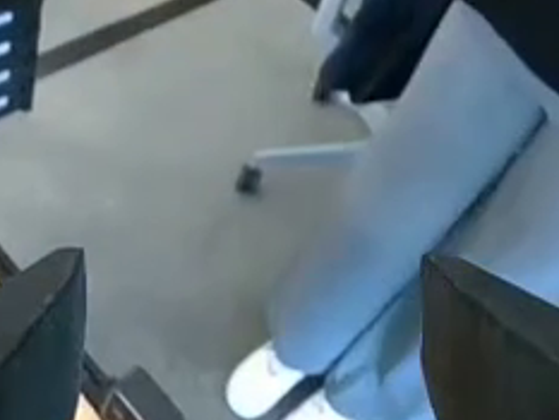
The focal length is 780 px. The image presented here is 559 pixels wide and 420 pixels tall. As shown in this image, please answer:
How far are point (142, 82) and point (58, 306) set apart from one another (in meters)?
1.796

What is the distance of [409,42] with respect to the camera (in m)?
1.116

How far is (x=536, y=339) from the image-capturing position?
0.082 meters

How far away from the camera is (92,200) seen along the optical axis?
1.590 metres

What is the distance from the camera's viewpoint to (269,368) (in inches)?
54.90

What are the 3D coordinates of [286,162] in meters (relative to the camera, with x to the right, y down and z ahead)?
(0.012, -0.109, 1.742)

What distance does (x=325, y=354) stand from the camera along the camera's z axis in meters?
1.284

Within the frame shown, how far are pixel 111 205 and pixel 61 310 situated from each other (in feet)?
5.087

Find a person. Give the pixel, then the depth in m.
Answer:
(502, 174), 0.923 m

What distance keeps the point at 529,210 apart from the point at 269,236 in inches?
33.35

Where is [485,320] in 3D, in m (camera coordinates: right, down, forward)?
(0.022, 0.012, 0.089)

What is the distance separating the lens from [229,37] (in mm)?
2022

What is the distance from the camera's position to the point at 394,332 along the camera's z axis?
4.069 ft

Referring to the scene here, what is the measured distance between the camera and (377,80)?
3.887 ft

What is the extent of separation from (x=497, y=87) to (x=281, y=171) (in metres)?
0.984

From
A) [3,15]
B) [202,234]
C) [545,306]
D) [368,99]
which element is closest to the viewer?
[545,306]

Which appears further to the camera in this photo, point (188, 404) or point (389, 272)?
point (188, 404)

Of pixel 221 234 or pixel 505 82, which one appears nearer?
pixel 505 82
